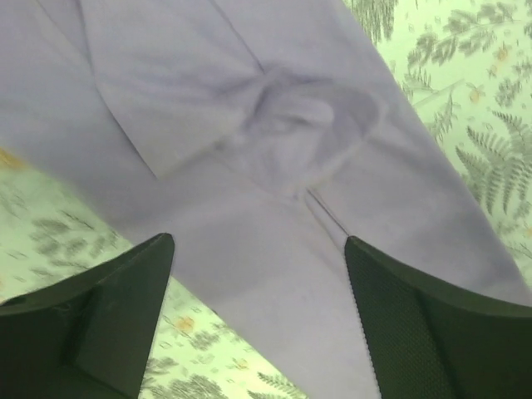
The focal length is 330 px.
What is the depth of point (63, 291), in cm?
8.1
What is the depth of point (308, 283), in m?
0.280
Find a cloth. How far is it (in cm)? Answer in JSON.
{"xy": [233, 197], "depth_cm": 24.8}
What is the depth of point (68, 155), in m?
0.215
